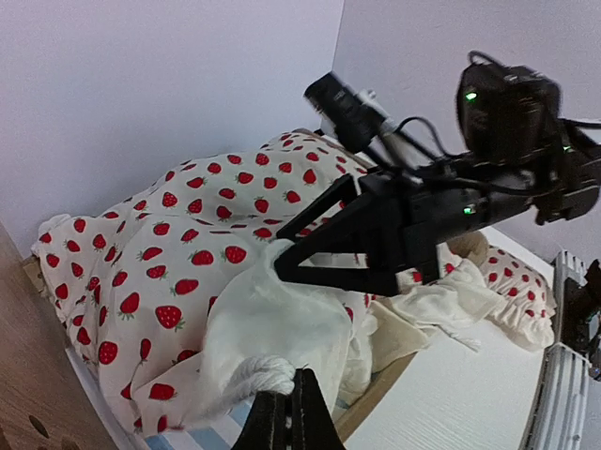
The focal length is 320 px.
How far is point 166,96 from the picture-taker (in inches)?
18.94

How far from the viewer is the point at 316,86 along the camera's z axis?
0.185m

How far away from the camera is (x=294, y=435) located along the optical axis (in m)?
0.063

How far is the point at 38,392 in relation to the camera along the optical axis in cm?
14.2

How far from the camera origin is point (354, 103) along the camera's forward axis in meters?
0.187

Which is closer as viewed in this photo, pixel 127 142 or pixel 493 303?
pixel 493 303

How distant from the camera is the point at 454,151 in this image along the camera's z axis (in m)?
0.692

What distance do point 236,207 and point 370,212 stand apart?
0.616ft

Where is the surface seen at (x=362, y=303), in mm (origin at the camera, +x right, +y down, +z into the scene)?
(55, 64, 237)

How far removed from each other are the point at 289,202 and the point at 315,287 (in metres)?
0.178

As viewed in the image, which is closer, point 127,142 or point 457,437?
point 457,437

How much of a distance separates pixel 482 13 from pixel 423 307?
2.042ft

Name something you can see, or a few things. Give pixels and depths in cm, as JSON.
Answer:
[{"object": "blanket", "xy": [198, 244], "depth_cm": 25.9}]

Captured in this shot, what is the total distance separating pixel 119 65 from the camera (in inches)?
15.12

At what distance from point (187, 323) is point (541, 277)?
1.962 feet

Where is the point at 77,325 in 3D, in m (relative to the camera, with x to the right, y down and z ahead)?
(-0.210, 0.105, 0.255)

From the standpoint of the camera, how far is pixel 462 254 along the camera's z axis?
0.401m

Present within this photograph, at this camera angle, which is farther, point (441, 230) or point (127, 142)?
point (127, 142)
